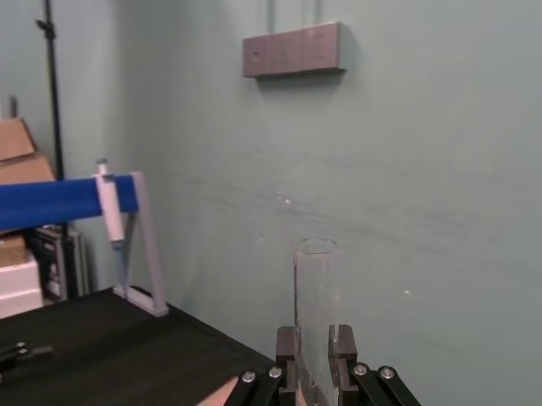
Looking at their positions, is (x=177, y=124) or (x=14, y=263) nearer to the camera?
(x=177, y=124)

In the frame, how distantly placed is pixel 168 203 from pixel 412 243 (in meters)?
0.812

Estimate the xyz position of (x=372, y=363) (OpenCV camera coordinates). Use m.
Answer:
(0.221, 0.347, 0.829)

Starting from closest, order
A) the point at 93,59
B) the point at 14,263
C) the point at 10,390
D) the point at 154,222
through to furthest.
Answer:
the point at 10,390 → the point at 154,222 → the point at 93,59 → the point at 14,263

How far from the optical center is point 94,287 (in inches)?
69.32

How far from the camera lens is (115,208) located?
693 mm

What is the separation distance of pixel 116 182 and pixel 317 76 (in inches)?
18.10

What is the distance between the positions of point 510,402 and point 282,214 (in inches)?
23.03

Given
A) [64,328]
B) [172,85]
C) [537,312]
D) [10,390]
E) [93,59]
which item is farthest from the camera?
[93,59]

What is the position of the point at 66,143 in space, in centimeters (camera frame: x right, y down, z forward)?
(-89.4, -26.2, 173.9)

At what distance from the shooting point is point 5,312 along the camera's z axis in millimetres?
1566

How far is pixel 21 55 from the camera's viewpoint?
1.985 meters

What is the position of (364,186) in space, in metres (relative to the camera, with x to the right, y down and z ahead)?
(0.191, -0.033, 0.786)

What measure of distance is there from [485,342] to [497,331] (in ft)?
0.104

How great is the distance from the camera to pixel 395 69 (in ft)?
2.324

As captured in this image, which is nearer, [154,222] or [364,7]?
[364,7]

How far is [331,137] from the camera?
822 millimetres

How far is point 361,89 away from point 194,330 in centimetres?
56.0

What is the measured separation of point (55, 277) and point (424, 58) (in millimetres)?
1629

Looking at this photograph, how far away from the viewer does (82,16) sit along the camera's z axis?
1.491 metres

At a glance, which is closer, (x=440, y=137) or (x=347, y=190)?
(x=440, y=137)

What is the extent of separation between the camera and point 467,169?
2.122 feet

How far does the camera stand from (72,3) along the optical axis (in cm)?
152.5
